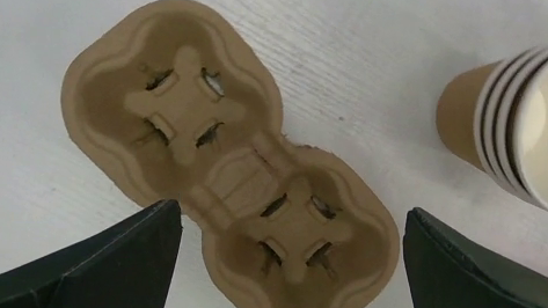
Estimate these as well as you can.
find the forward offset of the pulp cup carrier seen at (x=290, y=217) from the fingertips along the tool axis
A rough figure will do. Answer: 8 cm.
